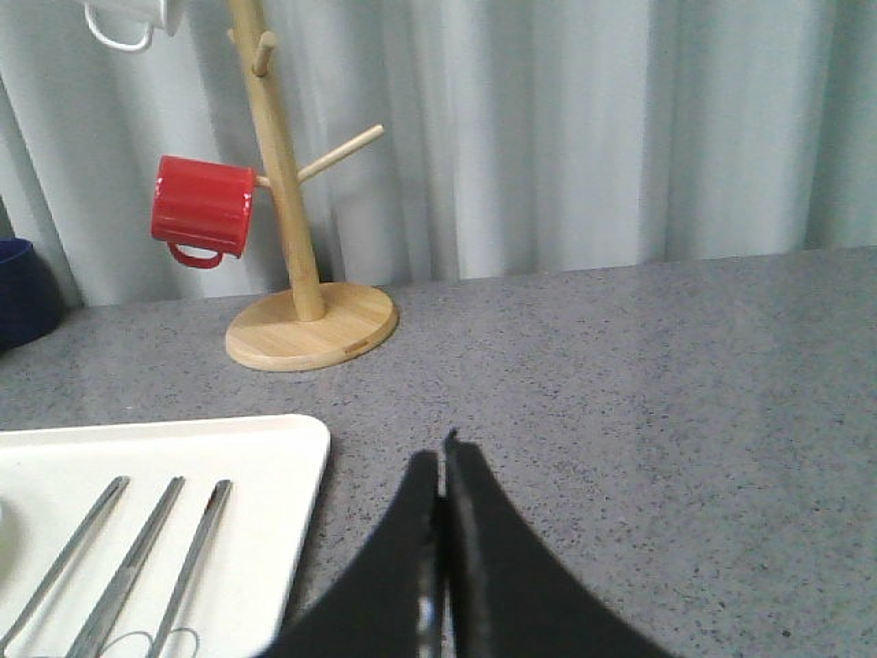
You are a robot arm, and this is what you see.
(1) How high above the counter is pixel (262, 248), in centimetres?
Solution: 4.3 cm
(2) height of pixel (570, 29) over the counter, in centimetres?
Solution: 21.6 cm
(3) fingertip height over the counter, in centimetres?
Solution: 19.0 cm
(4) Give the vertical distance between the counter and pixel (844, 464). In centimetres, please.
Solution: 0.0 cm
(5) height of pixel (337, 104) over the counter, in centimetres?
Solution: 17.3 cm
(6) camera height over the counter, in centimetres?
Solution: 27.2 cm
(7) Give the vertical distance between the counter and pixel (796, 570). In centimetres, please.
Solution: 0.0 cm
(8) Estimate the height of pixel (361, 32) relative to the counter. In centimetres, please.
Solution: 22.9 cm
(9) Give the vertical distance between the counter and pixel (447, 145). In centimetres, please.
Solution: 12.8 cm
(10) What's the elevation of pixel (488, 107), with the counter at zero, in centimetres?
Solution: 16.0 cm
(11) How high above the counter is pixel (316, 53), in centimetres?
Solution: 21.6 cm
